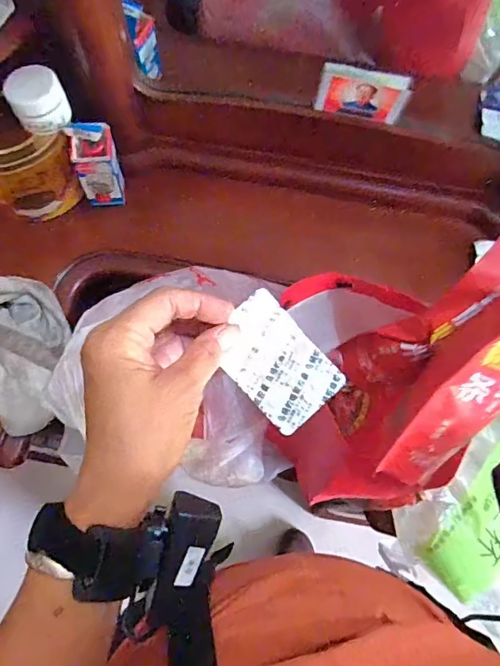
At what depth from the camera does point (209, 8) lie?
668 mm

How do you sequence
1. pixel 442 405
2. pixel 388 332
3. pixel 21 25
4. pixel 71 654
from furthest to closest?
pixel 21 25 → pixel 388 332 → pixel 442 405 → pixel 71 654

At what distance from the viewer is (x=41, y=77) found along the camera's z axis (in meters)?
0.49

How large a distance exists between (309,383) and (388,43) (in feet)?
1.84

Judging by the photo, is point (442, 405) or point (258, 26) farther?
point (258, 26)

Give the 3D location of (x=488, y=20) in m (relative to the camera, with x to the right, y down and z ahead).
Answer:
(0.373, -0.488, 0.757)

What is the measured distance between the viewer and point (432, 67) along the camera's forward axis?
0.68m

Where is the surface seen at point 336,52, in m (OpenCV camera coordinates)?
(0.122, -0.398, 0.687)

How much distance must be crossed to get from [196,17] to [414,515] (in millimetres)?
726

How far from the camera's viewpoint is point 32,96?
492mm

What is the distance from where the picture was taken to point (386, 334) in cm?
38.3

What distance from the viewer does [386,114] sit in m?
0.52

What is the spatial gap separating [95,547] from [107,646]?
0.07 metres

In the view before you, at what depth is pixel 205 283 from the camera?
474mm

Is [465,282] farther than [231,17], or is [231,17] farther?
[231,17]

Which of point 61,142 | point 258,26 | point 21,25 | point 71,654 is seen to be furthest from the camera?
point 258,26

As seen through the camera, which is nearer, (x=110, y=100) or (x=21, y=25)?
(x=21, y=25)

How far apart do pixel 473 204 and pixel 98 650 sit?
1.963 feet

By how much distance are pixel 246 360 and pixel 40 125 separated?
0.36 metres

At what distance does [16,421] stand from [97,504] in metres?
0.29

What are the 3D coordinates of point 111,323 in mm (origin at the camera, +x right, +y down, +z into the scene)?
(-78, -5, 270)

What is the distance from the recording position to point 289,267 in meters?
0.72

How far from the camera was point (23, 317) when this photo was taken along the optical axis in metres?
0.54
